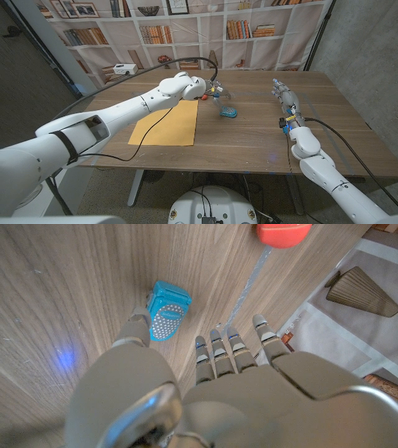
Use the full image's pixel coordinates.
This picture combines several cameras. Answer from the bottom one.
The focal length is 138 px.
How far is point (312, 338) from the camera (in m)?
0.375
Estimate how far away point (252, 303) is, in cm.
29.4
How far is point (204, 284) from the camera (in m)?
0.210
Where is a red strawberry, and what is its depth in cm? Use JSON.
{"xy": [283, 233], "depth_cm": 15.8}
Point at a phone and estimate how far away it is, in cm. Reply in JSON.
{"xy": [166, 319], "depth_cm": 18.8}
